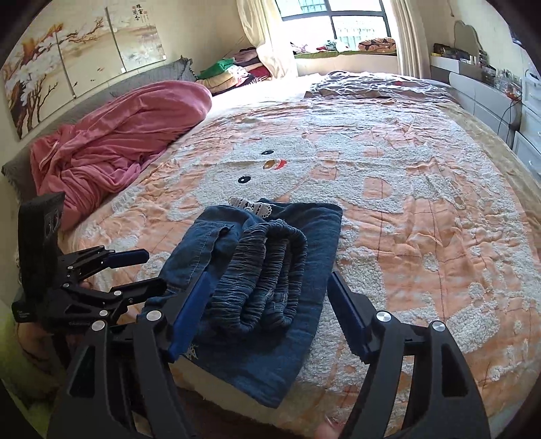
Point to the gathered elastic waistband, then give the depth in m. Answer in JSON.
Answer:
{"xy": [266, 269], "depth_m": 0.173}

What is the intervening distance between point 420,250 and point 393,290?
6.5 cm

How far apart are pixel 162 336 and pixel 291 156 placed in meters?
0.407

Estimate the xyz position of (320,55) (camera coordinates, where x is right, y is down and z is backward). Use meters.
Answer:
(0.677, -2.198, -2.022)

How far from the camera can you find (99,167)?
0.581m

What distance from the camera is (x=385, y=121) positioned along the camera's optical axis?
0.455 meters

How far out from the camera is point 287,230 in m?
0.186

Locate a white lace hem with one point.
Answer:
(252, 207)

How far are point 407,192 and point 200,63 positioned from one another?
9.208 feet

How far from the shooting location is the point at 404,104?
1.733ft

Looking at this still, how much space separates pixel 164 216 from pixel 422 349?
0.431 m

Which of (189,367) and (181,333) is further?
(189,367)

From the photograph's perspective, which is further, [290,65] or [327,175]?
[290,65]

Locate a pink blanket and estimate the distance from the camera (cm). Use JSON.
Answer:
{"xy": [122, 142], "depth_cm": 65.2}

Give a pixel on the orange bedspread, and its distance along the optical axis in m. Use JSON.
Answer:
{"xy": [405, 202], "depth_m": 0.247}

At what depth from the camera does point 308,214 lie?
24.8 cm

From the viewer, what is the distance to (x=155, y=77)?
1.466 meters

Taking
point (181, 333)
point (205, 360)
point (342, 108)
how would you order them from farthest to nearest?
point (342, 108) → point (205, 360) → point (181, 333)

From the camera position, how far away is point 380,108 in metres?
0.537

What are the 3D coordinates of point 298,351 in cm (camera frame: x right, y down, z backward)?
(2.4, 10.5, -14.3)

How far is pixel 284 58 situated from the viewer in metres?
1.977
